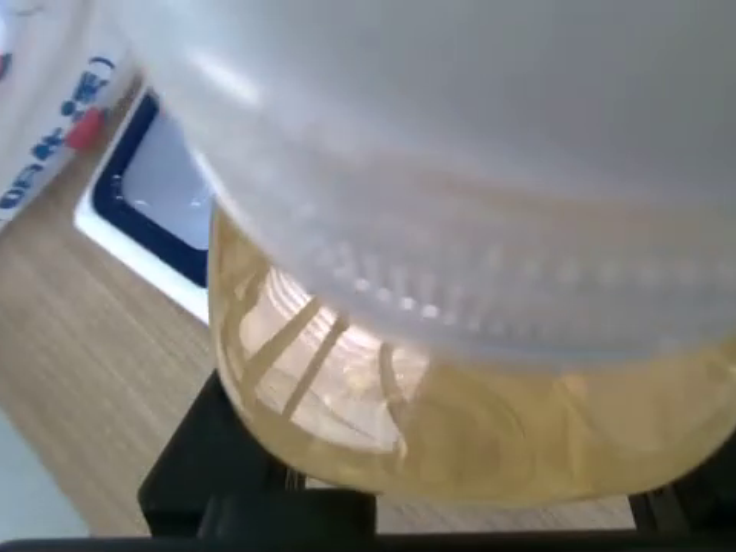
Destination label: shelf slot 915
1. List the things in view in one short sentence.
There is a capped amber-tinted container, black gripper parts, a white and dark blue item, white packaging with blue print, and a wood-look surface.
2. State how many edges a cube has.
A cube has 12 edges.
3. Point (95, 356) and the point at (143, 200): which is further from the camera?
Point (95, 356) is further.
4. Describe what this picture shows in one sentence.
A close-up from above shows a container with a whitish ridged cap and a clear amber-tinted body near black gripper parts, over a wood-look surface with a white and dark blue item and white packaging with blue print.
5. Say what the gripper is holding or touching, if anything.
Apparently an amber-tinted container with a whitish cap
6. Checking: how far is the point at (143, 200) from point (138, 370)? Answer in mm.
Just about 95 millimeters.
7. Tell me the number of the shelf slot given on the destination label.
Slot 915
